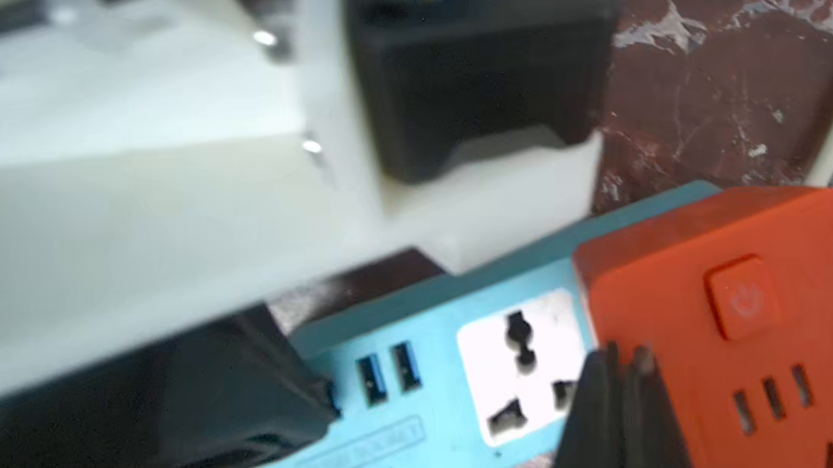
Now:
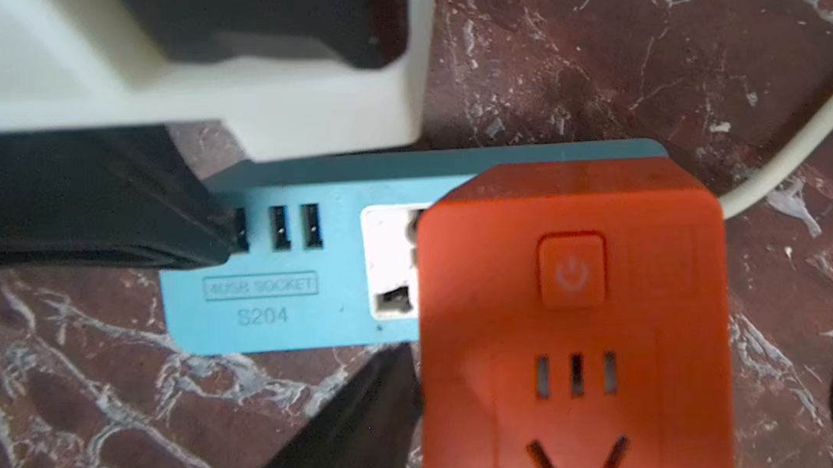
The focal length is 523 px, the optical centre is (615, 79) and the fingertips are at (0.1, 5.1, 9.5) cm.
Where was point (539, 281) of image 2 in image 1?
[718, 317]
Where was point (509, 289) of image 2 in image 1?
[690, 336]
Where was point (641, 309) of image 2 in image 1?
[812, 314]
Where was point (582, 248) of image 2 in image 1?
[747, 273]
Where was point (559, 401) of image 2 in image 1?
[766, 430]
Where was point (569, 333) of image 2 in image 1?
[756, 360]
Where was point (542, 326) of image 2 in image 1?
[729, 361]
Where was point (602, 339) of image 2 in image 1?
[786, 355]
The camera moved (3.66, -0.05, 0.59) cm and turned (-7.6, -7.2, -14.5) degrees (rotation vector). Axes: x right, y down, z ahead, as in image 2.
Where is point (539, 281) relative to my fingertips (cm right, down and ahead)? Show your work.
In image 1: (718, 317)
Lens distortion: small
Corrected for the turn = (718, 317) rotated by (7.6, 7.2, 14.5) degrees = (727, 268)
Shift in x = 727 - 539 = 188 px
Pixels from centre = 727 - 615 = 112 px
Depth = (focal length * move right - pixels from centre * move ahead) / shift = (523 * 3.66 - 112 * 0.59) / 188 = (1914.18 - 66.08) / 188 = 1848.1 / 188 = 9.8 cm
Right of the camera: about -1.4 cm
Down from the camera: about 3.5 cm
From the fingertips = (right, down, depth) - fingertips = (-1.4, 3.5, 9.8) - (0.1, 5.1, 9.5) = (-1.5, -1.6, 0.3) cm
Between the fingers? maybe
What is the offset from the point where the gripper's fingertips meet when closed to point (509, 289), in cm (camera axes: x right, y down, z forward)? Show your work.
In image 1: (690, 336)
Lens distortion: small
Corrected for the turn = (690, 336) rotated by (7.6, 7.2, 14.5) degrees = (695, 277)
Shift in x = 695 - 509 = 186 px
Pixels from centre = 695 - 615 = 80 px
Depth = (focal length * move right - pixels from centre * move ahead) / shift = (523 * 3.66 - 80 * 0.59) / 186 = (1914.18 - 47.2) / 186 = 1866.98 / 186 = 10.0 cm
Right of the camera: about -2.0 cm
Down from the camera: about 3.8 cm
From the fingertips = (right, down, depth) - fingertips = (-2.0, 3.8, 10.0) - (0.1, 5.1, 9.5) = (-2.1, -1.3, 0.5) cm
Between the fingers? maybe
